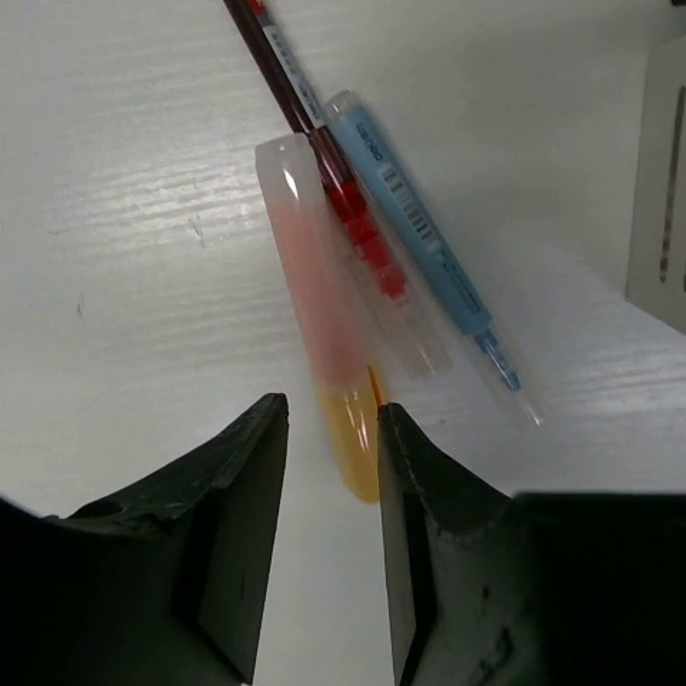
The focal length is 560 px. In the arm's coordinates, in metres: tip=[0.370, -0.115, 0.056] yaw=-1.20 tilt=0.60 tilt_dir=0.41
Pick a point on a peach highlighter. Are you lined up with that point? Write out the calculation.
Peach highlighter: pixel (320, 313)
Spot straight below the gripper: (335, 375)
Error right in the image ≈ -0.004 m
Error up in the image ≈ 0.020 m
Image right, in the arm's axes = (cos(yaw), sin(yaw)) = (cos(-1.20), sin(-1.20)) = (0.362, -0.932)
Image up, in the arm's axes = (-sin(yaw), cos(yaw)) = (0.932, 0.362)
Move = error right · image right + error up · image up = -0.004 · (0.362, -0.932) + 0.020 · (0.932, 0.362) = (0.017, 0.011) m
New position = tip + move = (0.370, -0.115) + (0.017, 0.011) = (0.387, -0.104) m
Distance to move = √(0.017² + 0.011²) = 0.02025 m
Lined up (within 0.02 m)? 0.02025 ≥ 0.02, so no
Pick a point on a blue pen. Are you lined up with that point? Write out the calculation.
Blue pen: pixel (430, 257)
Spot straight below the gripper: (335, 375)
Error right in the image ≈ 0.029 m
Error up in the image ≈ 0.037 m
Image right, in the arm's axes = (cos(yaw), sin(yaw)) = (cos(-1.20), sin(-1.20)) = (0.362, -0.932)
Image up, in the arm's axes = (-sin(yaw), cos(yaw)) = (0.932, 0.362)
Move = error right · image right + error up · image up = 0.029 · (0.362, -0.932) + 0.037 · (0.932, 0.362) = (0.045, -0.014) m
New position = tip + move = (0.370, -0.115) + (0.045, -0.014) = (0.415, -0.129) m
Distance to move = √(0.045² + (-0.014)²) = 0.047 m
Lined up (within 0.02 m)? 0.047 ≥ 0.02, so no
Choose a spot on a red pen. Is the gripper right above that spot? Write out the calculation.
Red pen: pixel (323, 159)
Spot straight below the gripper: (335, 375)
Error right in the image ≈ -0.003 m
Error up in the image ≈ 0.066 m
Image right, in the arm's axes = (cos(yaw), sin(yaw)) = (cos(-1.20), sin(-1.20)) = (0.362, -0.932)
Image up, in the arm's axes = (-sin(yaw), cos(yaw)) = (0.932, 0.362)
Move = error right · image right + error up · image up = -0.003 · (0.362, -0.932) + 0.066 · (0.932, 0.362) = (0.060, 0.027) m
New position = tip + move = (0.370, -0.115) + (0.060, 0.027) = (0.430, -0.088) m
Distance to move = √(0.060² + 0.027²) = 0.066 m
Lined up (within 0.02 m)? 0.066 ≥ 0.02, so no
